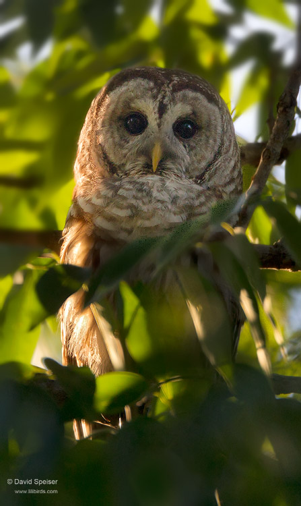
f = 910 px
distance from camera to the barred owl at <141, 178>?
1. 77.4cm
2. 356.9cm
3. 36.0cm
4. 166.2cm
1
